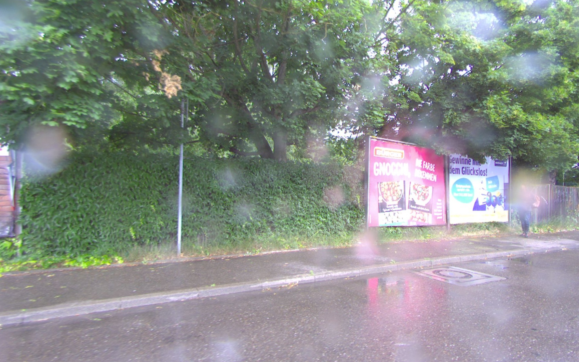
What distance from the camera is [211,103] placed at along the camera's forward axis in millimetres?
7350

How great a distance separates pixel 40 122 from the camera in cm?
442

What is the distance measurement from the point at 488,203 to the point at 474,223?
1.30 metres

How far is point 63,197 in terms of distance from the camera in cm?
618

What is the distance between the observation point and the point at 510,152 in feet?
31.3

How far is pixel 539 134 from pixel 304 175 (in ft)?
24.2

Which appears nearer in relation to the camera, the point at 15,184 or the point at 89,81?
the point at 89,81

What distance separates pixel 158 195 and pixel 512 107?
9.53m

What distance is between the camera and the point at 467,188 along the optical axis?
39.7 feet

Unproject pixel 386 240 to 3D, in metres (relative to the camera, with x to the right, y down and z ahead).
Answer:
(2.76, 1.64, 9.10)

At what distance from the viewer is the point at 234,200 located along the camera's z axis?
787 centimetres

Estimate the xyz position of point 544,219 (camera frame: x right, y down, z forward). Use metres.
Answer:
(10.82, 1.55, 13.47)

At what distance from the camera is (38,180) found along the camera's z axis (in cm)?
607

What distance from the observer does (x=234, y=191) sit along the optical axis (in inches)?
308

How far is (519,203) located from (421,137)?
458 cm

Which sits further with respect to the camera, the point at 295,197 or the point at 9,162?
the point at 295,197

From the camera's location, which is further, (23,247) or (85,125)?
(23,247)

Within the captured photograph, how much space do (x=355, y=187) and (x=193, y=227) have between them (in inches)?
192

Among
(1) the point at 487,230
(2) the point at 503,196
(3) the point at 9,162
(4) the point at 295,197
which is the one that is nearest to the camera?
(3) the point at 9,162

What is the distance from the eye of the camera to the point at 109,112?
636 centimetres

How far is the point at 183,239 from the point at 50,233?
8.01 feet

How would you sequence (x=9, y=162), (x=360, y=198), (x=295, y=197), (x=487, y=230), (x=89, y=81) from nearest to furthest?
(x=89, y=81)
(x=9, y=162)
(x=295, y=197)
(x=360, y=198)
(x=487, y=230)

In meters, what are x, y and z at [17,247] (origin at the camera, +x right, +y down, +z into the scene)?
(-4.96, 1.17, 5.86)
